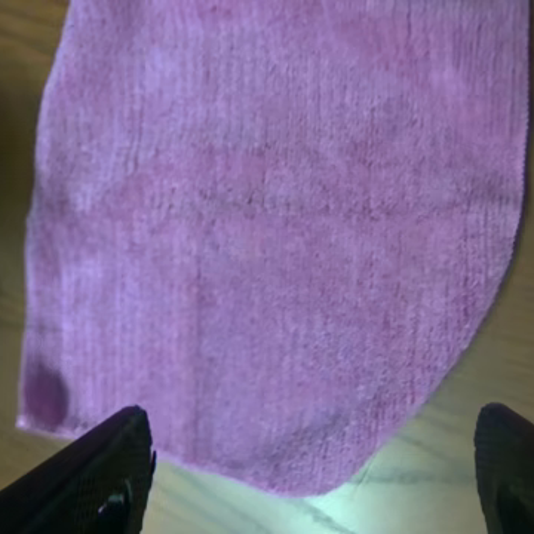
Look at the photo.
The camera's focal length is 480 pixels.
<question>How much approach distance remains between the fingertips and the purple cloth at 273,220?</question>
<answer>About 185 millimeters along the axis.</answer>
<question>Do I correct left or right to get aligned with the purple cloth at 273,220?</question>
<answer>I'd say left.</answer>
